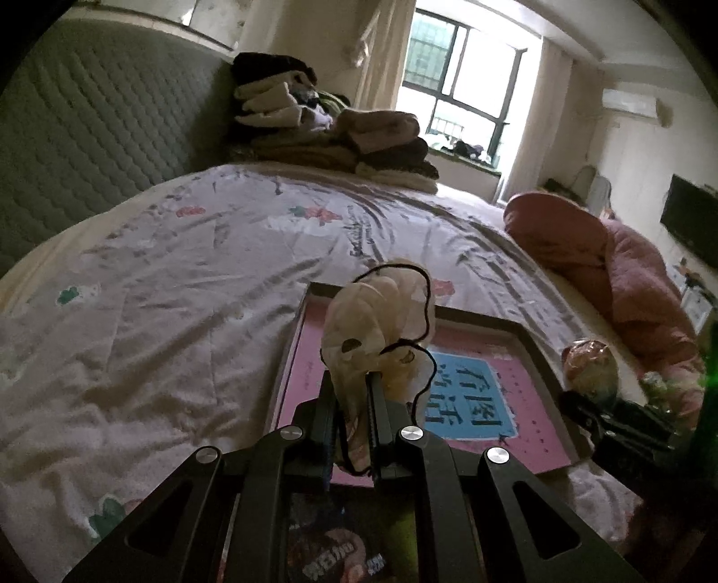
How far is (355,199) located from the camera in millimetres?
696

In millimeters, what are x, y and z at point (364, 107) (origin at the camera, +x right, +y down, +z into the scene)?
(88, -1762, 1983)

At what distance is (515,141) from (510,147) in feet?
0.55

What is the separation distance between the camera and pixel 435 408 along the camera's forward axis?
0.23 meters

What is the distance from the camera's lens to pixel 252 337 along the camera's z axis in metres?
0.26

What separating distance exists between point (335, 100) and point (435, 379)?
6.071 ft

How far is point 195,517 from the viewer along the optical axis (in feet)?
0.13

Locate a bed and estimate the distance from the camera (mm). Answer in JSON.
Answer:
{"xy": [180, 287], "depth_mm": 287}

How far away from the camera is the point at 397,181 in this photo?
3.519ft

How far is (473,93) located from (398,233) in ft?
10.97

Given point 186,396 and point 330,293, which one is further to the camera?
point 330,293

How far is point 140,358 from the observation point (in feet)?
0.64

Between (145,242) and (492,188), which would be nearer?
(145,242)

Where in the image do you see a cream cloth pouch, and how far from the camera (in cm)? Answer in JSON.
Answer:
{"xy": [377, 323], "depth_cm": 11.6}

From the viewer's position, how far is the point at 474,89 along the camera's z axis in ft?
7.74

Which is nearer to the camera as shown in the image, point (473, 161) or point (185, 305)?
point (185, 305)

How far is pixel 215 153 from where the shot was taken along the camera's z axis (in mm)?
915

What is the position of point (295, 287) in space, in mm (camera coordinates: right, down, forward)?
(-75, -26, 342)

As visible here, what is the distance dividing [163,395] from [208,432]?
0.174 ft
